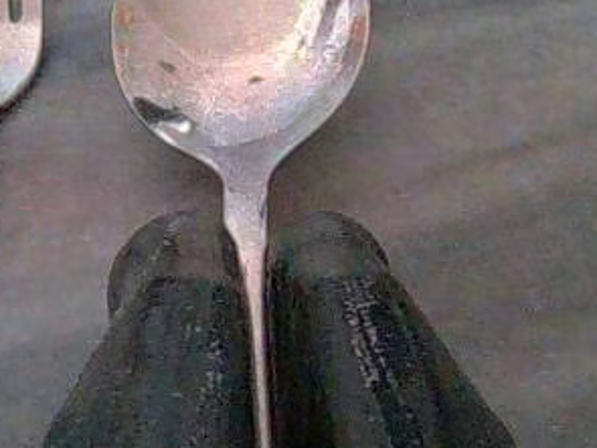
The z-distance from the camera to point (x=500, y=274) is 4.2 in.
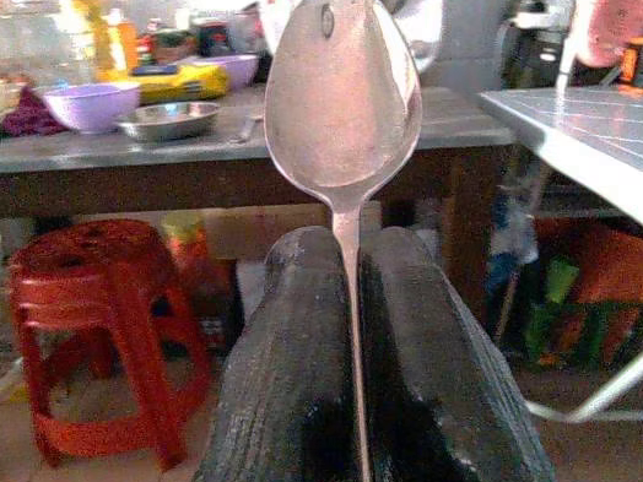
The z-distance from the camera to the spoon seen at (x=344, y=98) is 4.8 in.
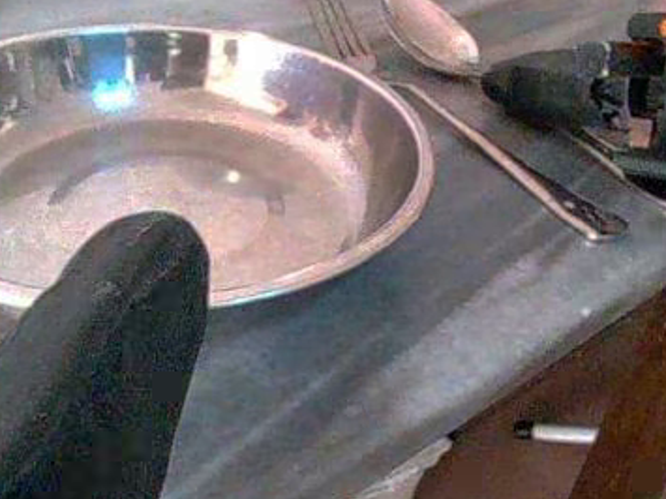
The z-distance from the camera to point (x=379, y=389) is 7.7 in.
